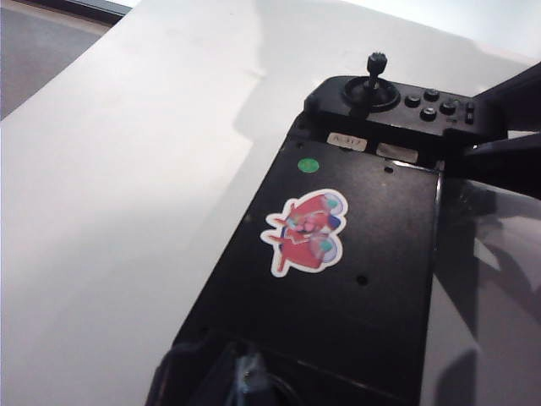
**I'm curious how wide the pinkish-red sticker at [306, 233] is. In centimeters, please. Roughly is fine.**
3 centimeters

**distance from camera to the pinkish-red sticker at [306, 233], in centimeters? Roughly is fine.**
16 centimeters

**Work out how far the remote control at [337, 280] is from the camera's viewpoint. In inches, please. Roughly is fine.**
6 inches

